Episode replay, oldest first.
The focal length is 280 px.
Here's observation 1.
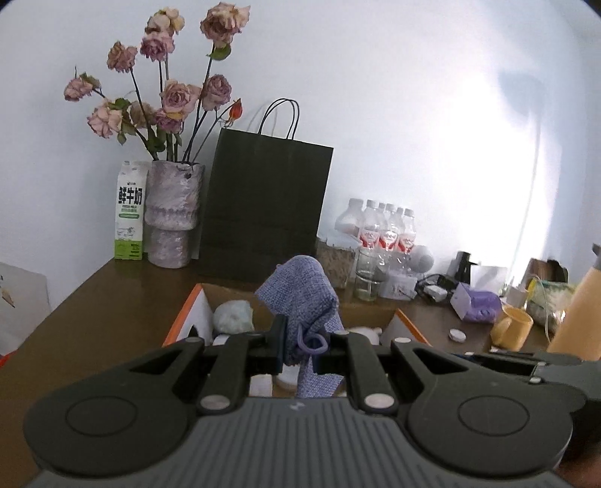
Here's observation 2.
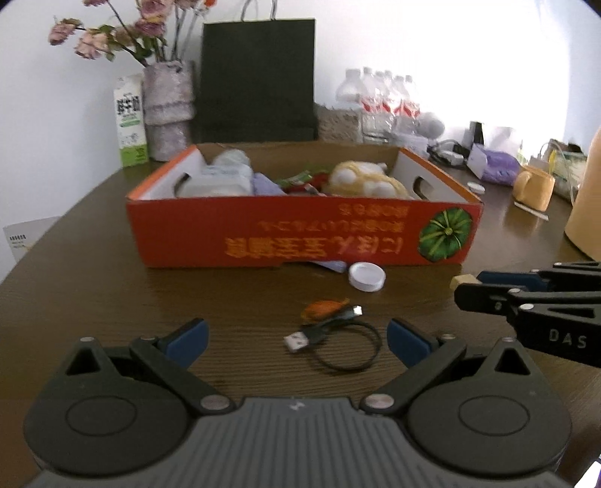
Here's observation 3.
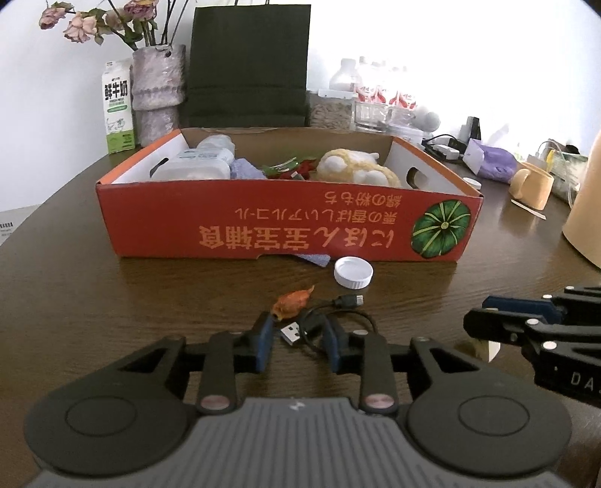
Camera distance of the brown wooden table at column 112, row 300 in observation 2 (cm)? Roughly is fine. About 21 cm
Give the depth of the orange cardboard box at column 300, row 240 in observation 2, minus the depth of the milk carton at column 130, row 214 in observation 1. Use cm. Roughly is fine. -33 cm
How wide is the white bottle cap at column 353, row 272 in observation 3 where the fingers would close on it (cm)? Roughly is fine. About 3 cm
